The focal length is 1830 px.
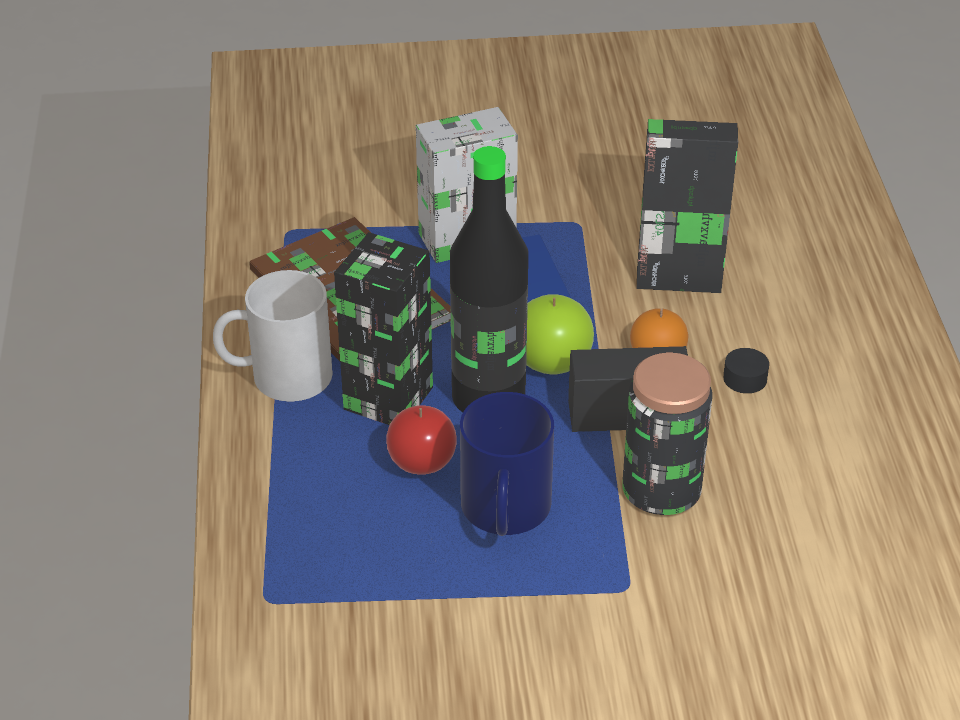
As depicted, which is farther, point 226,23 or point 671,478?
point 226,23

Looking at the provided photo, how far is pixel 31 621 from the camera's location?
2.444 m

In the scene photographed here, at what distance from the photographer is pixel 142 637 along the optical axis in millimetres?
2423

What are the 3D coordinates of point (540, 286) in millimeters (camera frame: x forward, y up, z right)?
(1962, 79, 65)

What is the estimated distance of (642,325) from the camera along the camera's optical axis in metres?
1.889

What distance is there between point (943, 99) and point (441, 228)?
65.14 inches

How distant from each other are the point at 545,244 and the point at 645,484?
1.404 feet

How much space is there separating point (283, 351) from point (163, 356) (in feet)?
3.446

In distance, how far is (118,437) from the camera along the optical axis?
270.5 cm

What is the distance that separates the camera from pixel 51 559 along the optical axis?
252.6 cm

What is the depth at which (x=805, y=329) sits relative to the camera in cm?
195.9

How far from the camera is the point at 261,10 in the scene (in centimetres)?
359.6

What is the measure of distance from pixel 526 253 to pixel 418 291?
0.369 feet

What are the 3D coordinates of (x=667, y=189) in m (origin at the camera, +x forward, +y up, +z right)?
(1.916, 0.179, 0.197)

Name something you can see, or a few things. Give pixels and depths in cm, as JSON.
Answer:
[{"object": "mug", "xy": [506, 480], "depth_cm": 166.7}, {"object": "bottle", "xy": [488, 291], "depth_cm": 174.2}]

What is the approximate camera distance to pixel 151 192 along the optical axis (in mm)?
3154

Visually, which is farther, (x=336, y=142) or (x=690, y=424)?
(x=336, y=142)

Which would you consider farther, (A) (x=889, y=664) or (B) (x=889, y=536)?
(B) (x=889, y=536)
